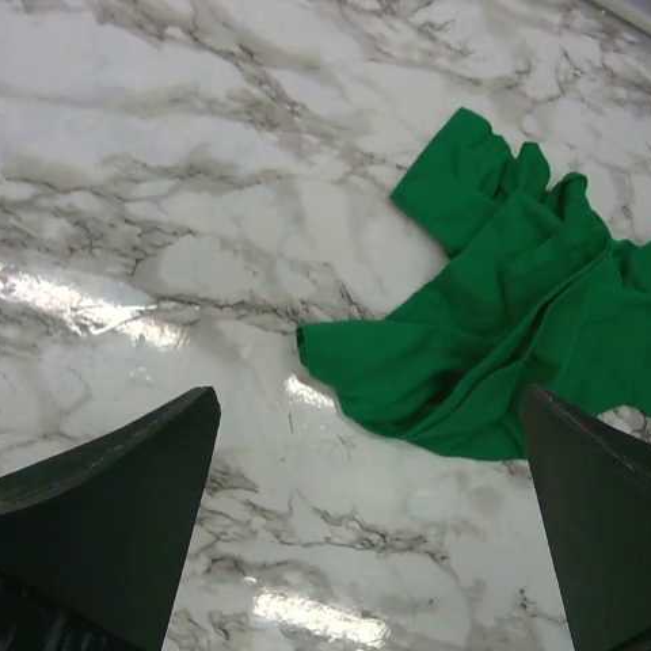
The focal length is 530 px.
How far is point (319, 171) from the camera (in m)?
0.40
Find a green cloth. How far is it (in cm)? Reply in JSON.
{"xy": [543, 301], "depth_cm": 33.8}
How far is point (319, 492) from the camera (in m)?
0.36
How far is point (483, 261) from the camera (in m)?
0.38
